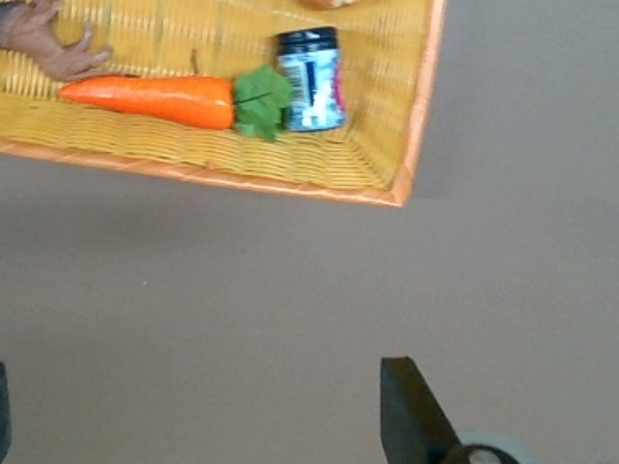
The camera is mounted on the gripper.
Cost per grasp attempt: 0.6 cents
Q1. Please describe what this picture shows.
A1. The picture shows a yellow wicker basket holding an orange carrot with green leaves, a blue container with a dark lid and other partly visible items, on a plain grey surface with dark gripper parts at the lower edge.

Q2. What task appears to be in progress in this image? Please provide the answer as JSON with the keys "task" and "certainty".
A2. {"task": "possibly picking items from or placing items into a basket", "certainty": "low"}

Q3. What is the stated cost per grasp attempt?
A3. The stated cost per grasp attempt is 0.6 cents.

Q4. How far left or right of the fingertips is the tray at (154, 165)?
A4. I'd say 51 mm to the left.

